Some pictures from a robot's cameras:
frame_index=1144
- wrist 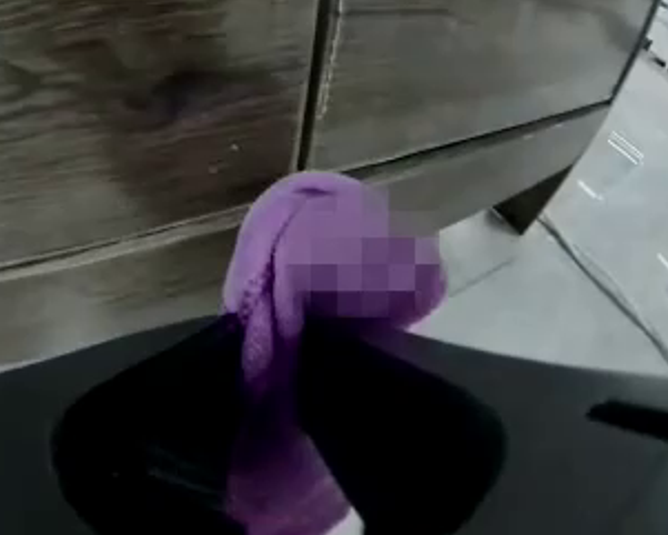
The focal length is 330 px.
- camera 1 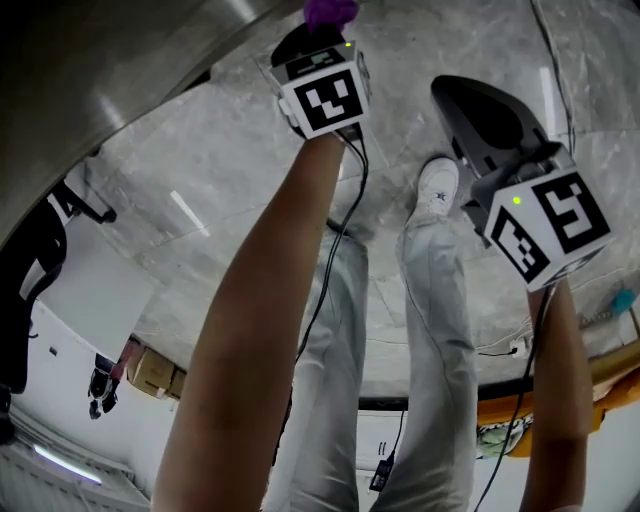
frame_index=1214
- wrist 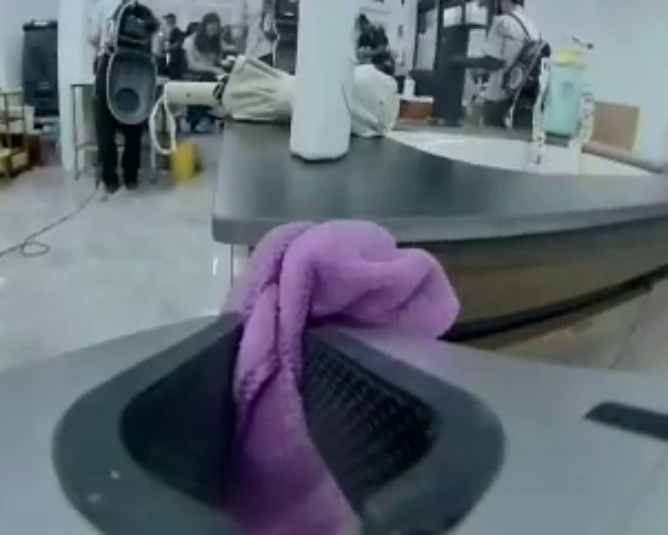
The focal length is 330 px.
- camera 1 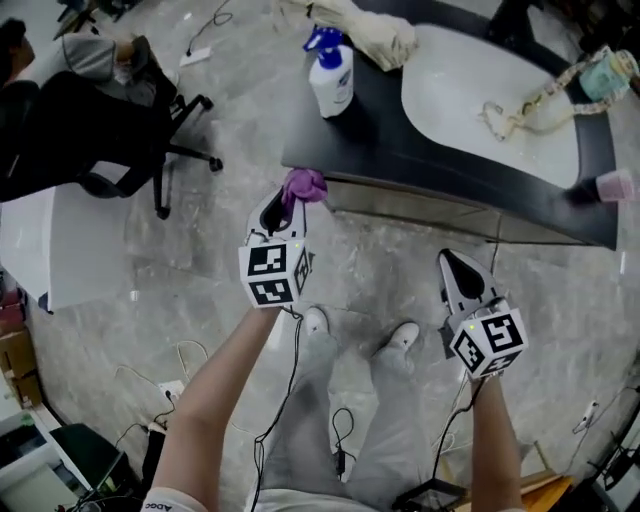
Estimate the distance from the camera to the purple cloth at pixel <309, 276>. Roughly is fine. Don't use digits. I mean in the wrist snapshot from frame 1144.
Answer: Four inches.
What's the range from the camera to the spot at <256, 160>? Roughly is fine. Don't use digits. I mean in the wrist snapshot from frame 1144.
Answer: Four inches.
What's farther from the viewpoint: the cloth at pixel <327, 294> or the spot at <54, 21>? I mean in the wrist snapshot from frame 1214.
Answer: The spot at <54, 21>.
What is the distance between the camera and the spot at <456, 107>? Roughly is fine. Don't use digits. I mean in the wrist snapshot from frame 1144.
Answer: Six inches.
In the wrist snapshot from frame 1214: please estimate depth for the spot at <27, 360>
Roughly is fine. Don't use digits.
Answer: Thirty inches.
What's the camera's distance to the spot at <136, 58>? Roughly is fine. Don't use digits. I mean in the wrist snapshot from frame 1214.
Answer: Fifty-six inches.
